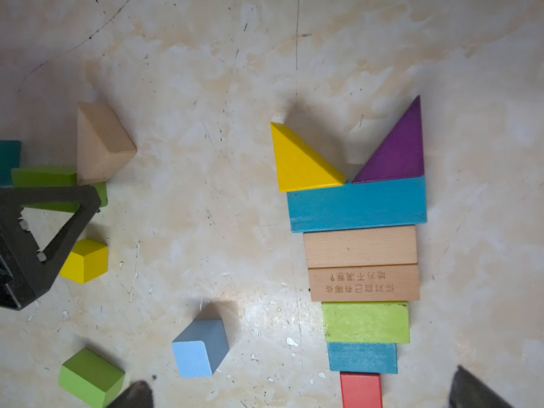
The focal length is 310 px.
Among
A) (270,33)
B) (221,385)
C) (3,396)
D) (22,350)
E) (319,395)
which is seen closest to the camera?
(270,33)

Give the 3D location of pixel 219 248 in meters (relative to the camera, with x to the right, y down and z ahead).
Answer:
(-0.041, 0.035, 0.255)

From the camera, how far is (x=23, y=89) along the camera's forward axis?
291mm

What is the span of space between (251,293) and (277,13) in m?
0.192

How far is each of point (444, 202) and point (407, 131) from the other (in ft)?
0.192

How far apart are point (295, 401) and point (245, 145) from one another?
205mm

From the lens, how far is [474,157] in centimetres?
18.4

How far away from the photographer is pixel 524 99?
0.563ft

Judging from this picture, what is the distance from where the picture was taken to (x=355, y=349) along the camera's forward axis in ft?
0.711

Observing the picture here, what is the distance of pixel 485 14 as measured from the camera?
0.566 ft

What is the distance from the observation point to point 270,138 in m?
0.227

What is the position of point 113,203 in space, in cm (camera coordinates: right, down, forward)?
(-13.5, 0.1, 28.1)

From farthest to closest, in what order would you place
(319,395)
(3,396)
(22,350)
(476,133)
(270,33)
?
(3,396)
(22,350)
(319,395)
(270,33)
(476,133)

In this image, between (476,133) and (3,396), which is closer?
(476,133)

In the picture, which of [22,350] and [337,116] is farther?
[22,350]

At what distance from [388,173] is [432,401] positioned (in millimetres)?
173

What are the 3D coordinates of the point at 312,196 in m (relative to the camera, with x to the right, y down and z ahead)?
(0.028, -0.005, 0.207)

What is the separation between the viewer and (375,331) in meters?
0.208

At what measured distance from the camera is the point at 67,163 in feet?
0.950

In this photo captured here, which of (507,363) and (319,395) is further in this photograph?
(319,395)

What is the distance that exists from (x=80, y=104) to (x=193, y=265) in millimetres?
137

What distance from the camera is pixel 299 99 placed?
215 millimetres

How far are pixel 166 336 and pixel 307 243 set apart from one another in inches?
6.58
